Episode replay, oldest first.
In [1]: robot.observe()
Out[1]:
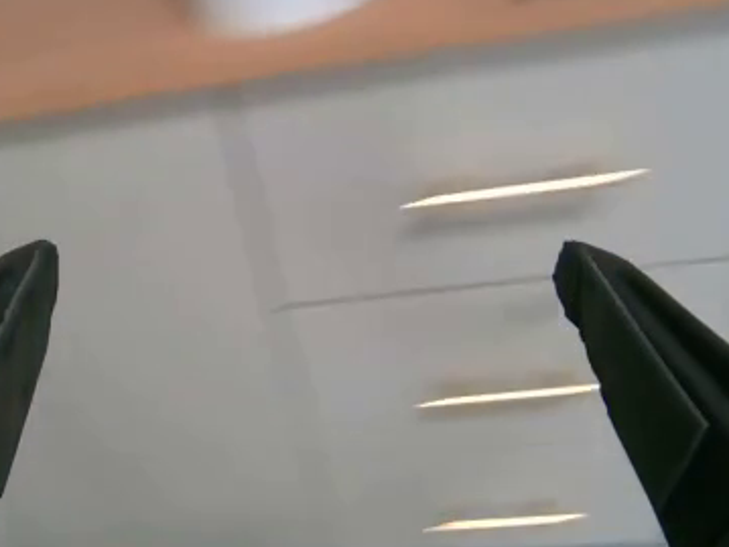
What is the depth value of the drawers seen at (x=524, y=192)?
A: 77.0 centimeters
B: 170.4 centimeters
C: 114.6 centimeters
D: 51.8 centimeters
D
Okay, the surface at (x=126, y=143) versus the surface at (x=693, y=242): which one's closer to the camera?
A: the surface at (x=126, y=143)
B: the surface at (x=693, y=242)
A
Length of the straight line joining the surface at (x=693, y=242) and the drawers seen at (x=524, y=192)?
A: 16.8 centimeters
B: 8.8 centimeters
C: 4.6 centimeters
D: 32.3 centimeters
A
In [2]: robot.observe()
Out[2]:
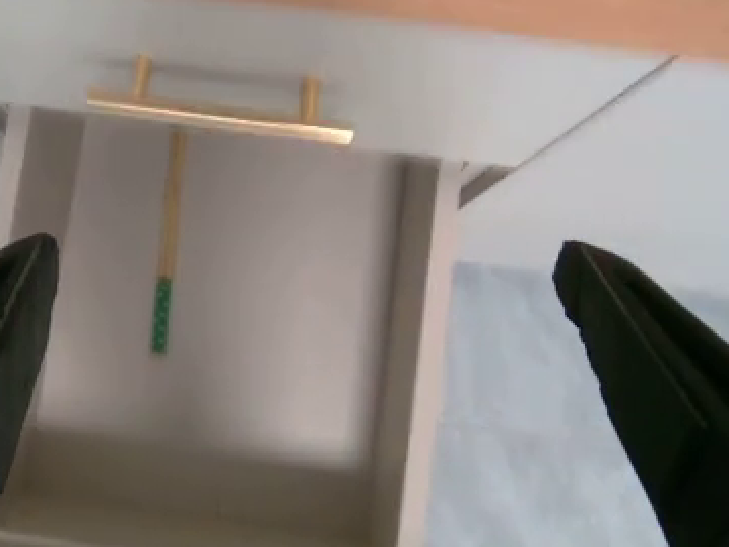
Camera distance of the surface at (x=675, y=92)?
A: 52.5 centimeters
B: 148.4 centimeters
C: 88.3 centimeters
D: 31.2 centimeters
D
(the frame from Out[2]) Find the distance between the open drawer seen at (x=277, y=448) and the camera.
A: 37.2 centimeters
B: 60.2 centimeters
B
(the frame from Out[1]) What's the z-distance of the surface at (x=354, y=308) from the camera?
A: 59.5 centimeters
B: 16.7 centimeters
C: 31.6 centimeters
A
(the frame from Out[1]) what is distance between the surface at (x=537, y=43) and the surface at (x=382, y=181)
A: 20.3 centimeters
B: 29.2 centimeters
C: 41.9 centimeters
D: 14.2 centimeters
D
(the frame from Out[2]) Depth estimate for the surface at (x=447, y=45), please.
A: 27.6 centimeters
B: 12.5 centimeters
A
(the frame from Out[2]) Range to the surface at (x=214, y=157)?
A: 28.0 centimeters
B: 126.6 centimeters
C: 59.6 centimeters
C
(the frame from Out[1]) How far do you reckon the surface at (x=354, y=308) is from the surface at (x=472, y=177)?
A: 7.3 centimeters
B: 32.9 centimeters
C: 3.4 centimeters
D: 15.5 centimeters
D
